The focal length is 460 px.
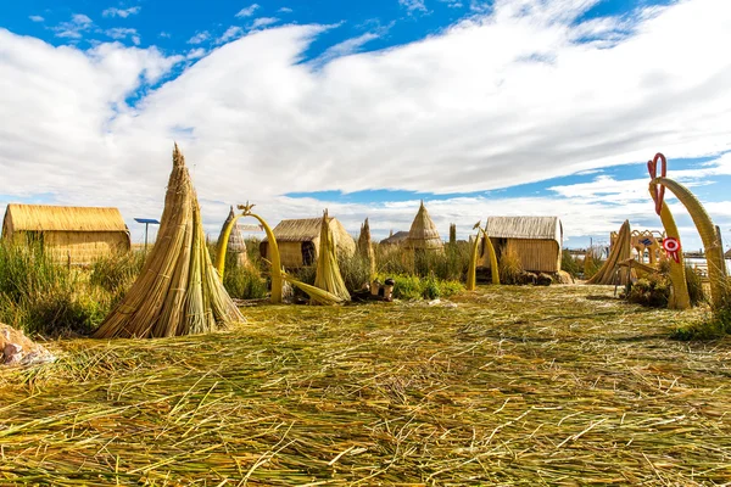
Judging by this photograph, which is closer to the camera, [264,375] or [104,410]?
[104,410]

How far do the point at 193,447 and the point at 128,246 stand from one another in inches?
631

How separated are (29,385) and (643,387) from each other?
439 centimetres

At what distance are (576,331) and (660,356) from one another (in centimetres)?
133

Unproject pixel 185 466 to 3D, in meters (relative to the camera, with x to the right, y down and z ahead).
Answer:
(-0.81, 1.01, 2.08)

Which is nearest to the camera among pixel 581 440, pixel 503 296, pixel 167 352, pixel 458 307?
pixel 581 440

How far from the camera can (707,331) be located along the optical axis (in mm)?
5020

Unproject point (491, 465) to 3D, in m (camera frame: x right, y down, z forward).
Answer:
(0.58, 1.03, 2.12)

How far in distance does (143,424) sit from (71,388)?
1.04m

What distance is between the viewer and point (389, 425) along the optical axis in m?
2.58

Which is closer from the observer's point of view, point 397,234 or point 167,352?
point 167,352

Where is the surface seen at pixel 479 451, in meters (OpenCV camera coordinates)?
(0.56, 1.03, 2.26)

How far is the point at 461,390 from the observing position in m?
3.22

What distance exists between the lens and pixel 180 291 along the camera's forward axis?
525 cm

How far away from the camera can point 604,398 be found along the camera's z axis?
308 centimetres

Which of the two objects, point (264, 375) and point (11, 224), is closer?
point (264, 375)

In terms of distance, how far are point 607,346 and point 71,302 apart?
6079mm

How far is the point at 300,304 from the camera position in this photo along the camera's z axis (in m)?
8.49

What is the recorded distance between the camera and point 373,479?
6.59 ft

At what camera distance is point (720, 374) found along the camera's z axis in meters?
3.68

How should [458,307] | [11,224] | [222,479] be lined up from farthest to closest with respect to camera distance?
1. [11,224]
2. [458,307]
3. [222,479]

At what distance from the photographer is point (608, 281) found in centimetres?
1486

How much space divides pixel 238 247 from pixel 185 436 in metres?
11.2
